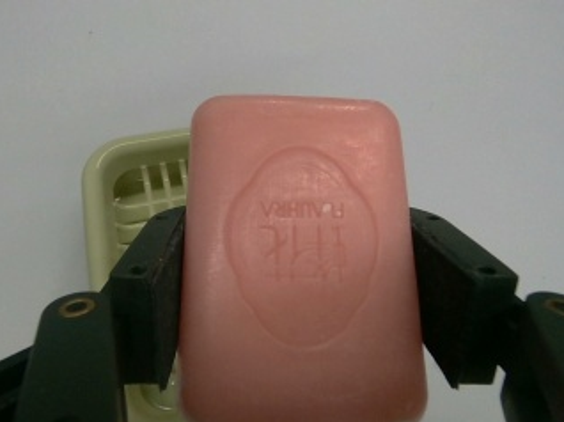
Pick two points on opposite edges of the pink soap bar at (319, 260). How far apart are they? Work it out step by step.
Actual span ≈ 4.5 cm
Endpoints: (185, 260), (412, 260)
Apparent span = 412 - 185 = 227 px
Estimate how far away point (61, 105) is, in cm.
21.0
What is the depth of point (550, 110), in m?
0.242
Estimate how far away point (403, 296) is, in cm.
7.4
